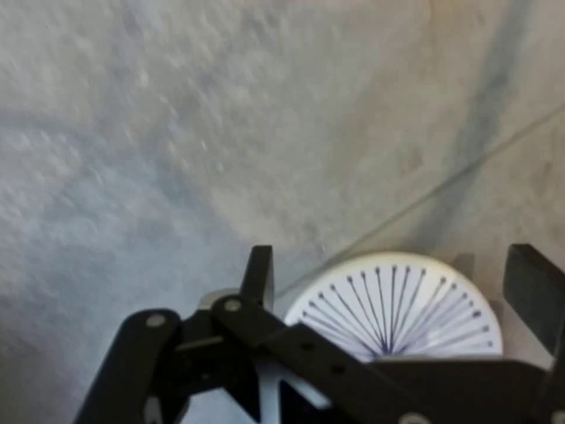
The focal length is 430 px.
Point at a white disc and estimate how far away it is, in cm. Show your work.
Position in the image: (392, 312)
Edge pixels: (286, 312), (486, 301)
Span in the image = sqrt((486 - 286)^2 + (312 - 301)^2) = 200 px
True span: about 8.6 cm
Depth = focal length * true span / span in the image = 430 * 8.6 / 200 = 18.5 cm
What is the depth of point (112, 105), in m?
0.17
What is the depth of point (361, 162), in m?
0.17
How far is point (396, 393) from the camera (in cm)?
7.6
